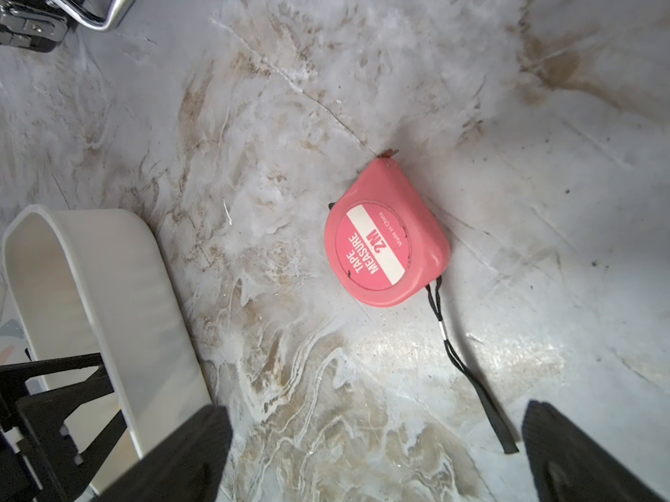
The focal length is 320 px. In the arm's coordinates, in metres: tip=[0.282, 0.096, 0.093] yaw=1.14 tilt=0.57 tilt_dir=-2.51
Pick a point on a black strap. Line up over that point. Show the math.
Black strap: at (502, 430)
Where the gripper would land: (455, 316)
Error right in the picture ~ 0.027 m
Error up in the picture ~ -0.051 m
Picture right, in the arm's axes = (cos(yaw), sin(yaw)) = (cos(1.14), sin(1.14)) = (0.418, 0.909)
Picture up, in the arm's axes = (-sin(yaw), cos(yaw)) = (-0.909, 0.418)
Move = error right * picture right + error up * picture up = 0.027 * (0.418, 0.909) + (-0.051) * (-0.909, 0.418) = (0.058, 0.003) m
Target = tip + move = (0.282, 0.096) + (0.058, 0.003) = (0.340, 0.099) m
Distance to move = sqrt(0.058**2 + 0.003**2) = 0.058 m
Already lined up (within 0.02 m)? 0.058 >= 0.02, so no
